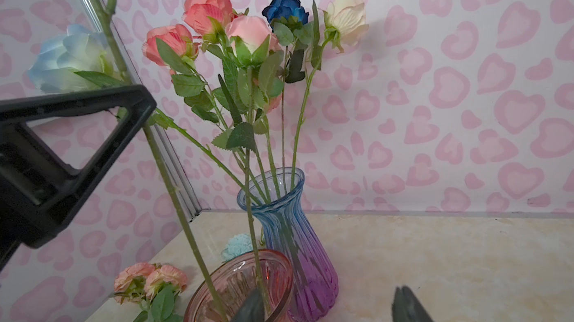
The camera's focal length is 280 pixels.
The left/right gap between the gripper fingers and the blue vase located at <290, 236> measures 5.0 cm left.
The fingertips would draw even with the blue vase located at <290, 236> after a forward move of 24.2 cm.
